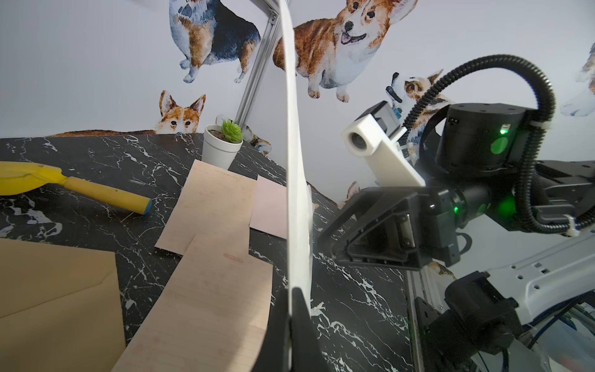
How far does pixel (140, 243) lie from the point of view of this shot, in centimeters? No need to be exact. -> 29 centimeters
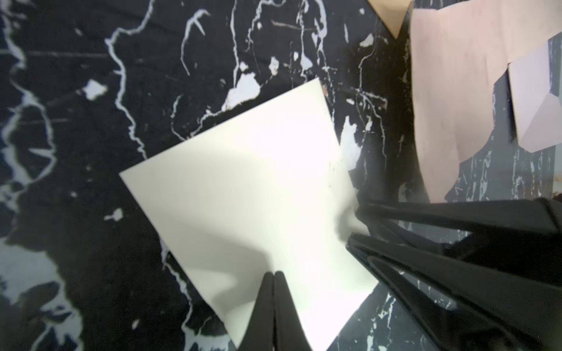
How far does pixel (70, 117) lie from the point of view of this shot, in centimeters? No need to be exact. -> 7 centimeters
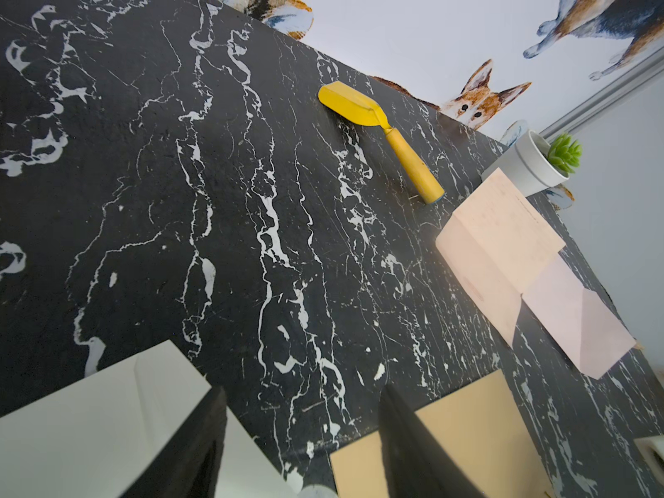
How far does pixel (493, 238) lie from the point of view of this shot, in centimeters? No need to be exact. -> 41 centimeters
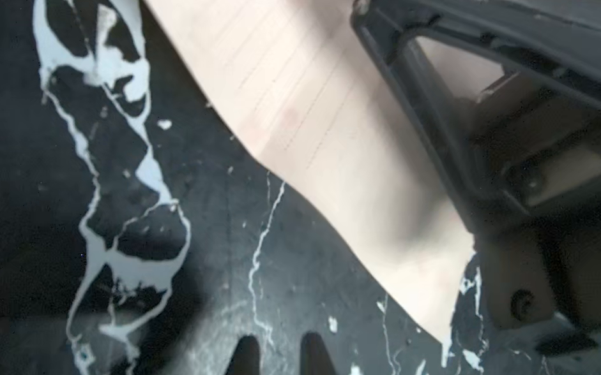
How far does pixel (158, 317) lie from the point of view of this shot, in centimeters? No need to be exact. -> 11 centimeters
